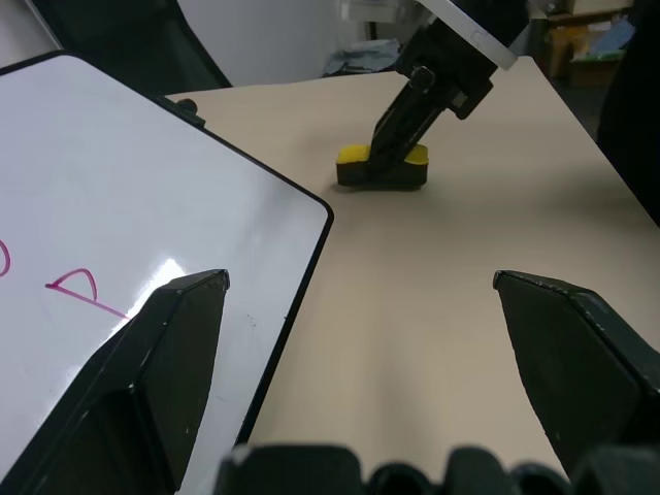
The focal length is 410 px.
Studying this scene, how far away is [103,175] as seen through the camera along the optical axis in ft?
0.663

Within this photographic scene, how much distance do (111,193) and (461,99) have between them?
0.212m

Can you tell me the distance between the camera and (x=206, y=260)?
0.199 metres

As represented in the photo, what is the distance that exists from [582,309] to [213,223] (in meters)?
0.183

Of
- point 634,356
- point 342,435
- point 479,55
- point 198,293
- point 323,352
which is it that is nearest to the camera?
point 634,356

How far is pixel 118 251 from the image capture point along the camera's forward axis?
0.588ft

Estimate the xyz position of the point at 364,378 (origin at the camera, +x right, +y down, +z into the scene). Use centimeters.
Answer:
(1.6, 6.1, 19.0)

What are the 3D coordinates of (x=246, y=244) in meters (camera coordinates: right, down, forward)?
(-0.045, -0.002, 0.219)

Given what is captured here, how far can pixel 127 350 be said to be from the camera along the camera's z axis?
0.062 m

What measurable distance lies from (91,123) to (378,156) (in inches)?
7.24

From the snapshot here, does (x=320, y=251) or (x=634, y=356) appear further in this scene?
(x=320, y=251)

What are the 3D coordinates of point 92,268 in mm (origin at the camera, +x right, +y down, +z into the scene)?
(-99, 8, 168)

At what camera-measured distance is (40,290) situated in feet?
0.505

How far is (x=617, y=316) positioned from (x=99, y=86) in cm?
28.1

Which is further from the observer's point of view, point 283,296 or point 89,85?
point 89,85

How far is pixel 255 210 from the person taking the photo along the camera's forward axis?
0.241 m

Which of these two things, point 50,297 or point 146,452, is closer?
point 146,452

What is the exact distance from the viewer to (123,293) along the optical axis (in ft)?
0.552

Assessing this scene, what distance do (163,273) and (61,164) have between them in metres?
0.077

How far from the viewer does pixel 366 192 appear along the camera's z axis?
1.079 ft

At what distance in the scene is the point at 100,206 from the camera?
0.190 m

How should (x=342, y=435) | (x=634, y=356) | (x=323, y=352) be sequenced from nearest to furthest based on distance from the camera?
(x=634, y=356)
(x=342, y=435)
(x=323, y=352)

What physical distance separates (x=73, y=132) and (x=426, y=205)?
22.7 cm
